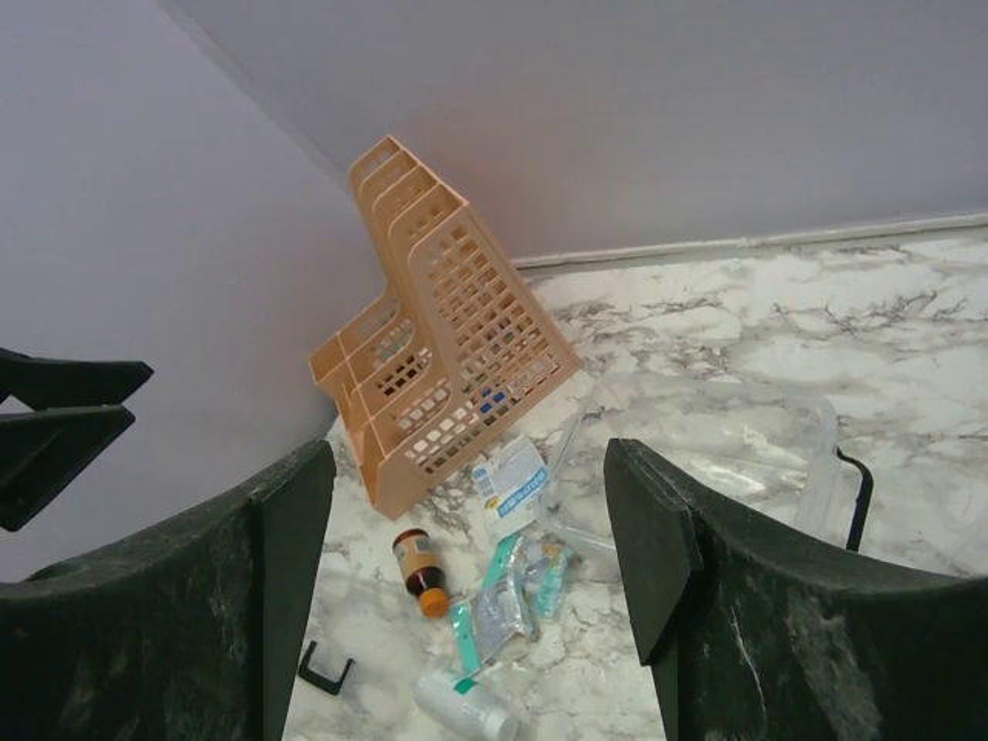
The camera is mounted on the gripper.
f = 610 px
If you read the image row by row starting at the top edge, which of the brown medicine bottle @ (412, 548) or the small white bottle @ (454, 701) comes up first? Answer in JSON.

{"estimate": "the brown medicine bottle"}

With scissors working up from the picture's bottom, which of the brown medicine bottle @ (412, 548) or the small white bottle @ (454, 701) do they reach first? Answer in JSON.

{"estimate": "the small white bottle"}

